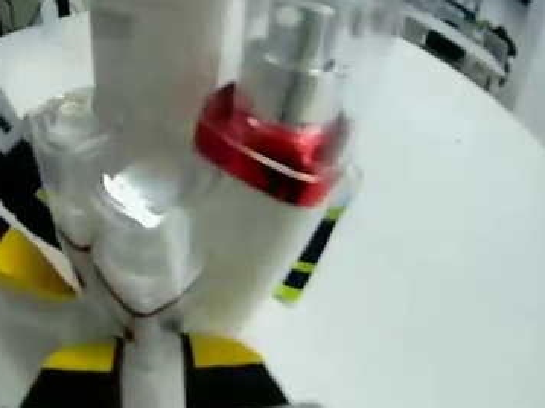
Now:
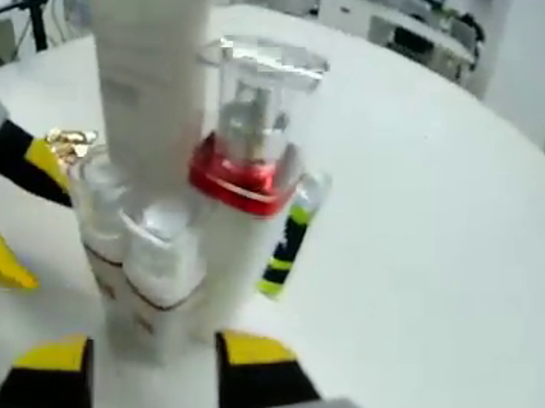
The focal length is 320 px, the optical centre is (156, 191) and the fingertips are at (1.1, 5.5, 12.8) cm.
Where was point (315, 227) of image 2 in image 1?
[343, 226]
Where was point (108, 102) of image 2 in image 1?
[98, 39]
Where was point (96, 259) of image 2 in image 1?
[70, 241]
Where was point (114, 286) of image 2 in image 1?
[85, 278]
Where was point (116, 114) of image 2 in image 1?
[105, 52]
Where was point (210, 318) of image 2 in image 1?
[210, 328]
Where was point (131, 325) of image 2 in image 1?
[110, 328]
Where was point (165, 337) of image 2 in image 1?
[148, 350]
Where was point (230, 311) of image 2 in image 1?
[236, 319]
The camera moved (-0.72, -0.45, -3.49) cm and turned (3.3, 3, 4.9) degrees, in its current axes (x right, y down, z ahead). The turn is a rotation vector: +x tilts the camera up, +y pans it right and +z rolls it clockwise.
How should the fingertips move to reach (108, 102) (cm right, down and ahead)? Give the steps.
Match in image 1: (98, 39)
Lens distortion: too large to triangulate
Depth by eye ≈ 13.5 cm
Right of the camera ≈ -2.1 cm
Down from the camera ≈ -3.9 cm
Offset = (right, down, depth) - fingertips = (-2.1, -3.9, 13.5) - (1.1, 5.5, 12.8) = (-3.2, -9.4, 0.7) cm
Between the fingers? no
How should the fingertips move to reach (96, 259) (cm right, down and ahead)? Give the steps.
Match in image 1: (70, 241)
Lens distortion: small
Corrected for the turn = (70, 241) rotated by (-3.3, -3, -4.9) degrees = (56, 269)
Disparity in x = 56 - 96 = -40 px
Pixels from centre = 56 - 156 = -100 px
Depth = (focal length * move right - pixels from centre * move ahead) / disparity = (320 * (-0.72) - (-100) * (-3.49)) / (-40) = (-230.4 - 349) / (-40) = -579.4 / (-40) = 14.5 cm
Right of the camera = (x - centre x) * depth / focal length = (96 - 156) * 14.5 / 320 = -2.7 cm
Down from the camera = (y - centre y) * depth / focal length = (259 - 191) * 14.5 / 320 = 3.1 cm
Offset = (right, down, depth) - fingertips = (-2.7, 3.1, 14.5) - (1.1, 5.5, 12.8) = (-3.8, -2.4, 1.7) cm
Between the fingers? no
